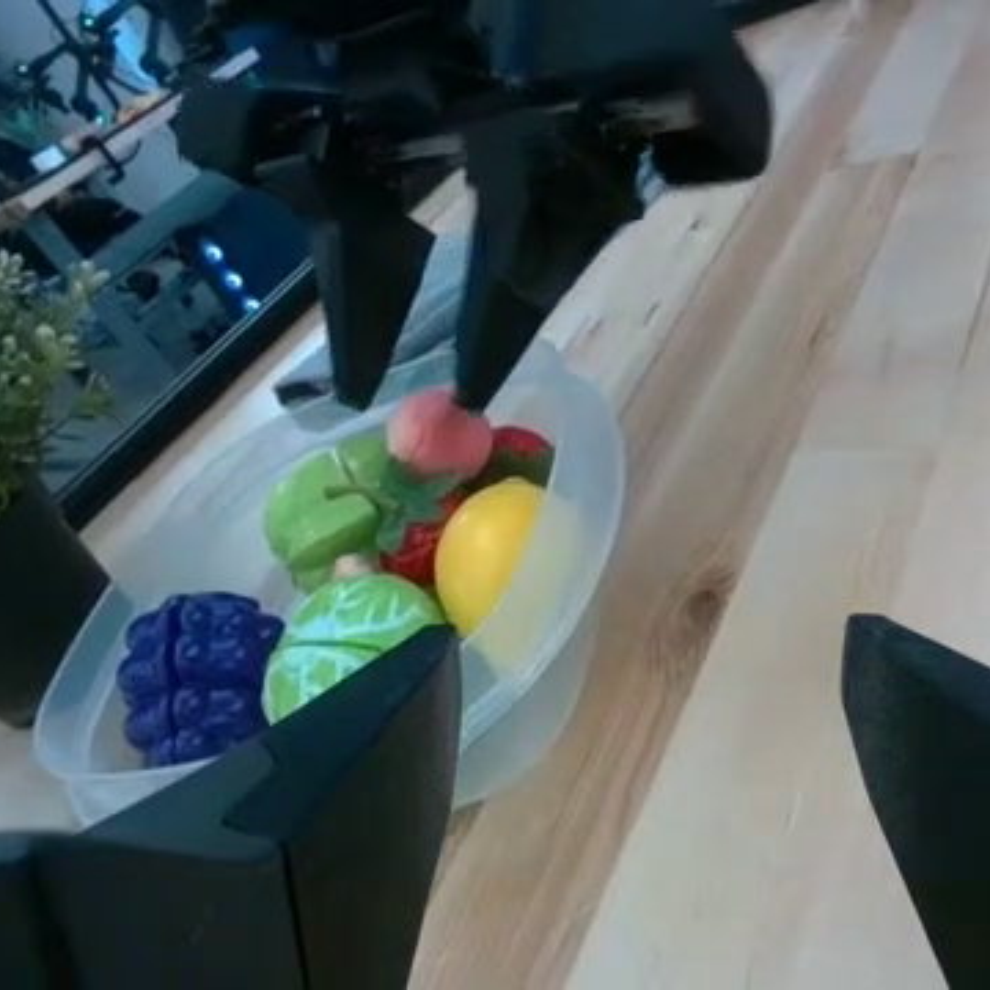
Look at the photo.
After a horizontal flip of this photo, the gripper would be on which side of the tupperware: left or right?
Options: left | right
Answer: left
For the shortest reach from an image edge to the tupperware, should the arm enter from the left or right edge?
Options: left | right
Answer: left
